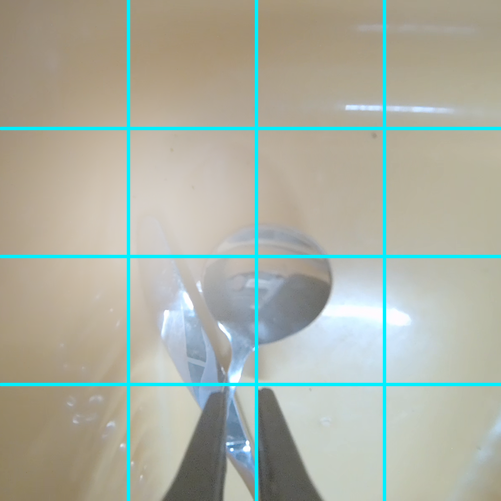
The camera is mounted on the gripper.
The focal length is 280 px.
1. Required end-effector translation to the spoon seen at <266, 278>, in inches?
0.4 in right, 1.9 in up and 0.1 in forward
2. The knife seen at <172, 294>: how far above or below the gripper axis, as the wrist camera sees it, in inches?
1.5 in up
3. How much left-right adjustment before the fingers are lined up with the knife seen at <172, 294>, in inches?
0.7 in left
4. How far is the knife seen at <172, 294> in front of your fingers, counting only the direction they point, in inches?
0.3 in
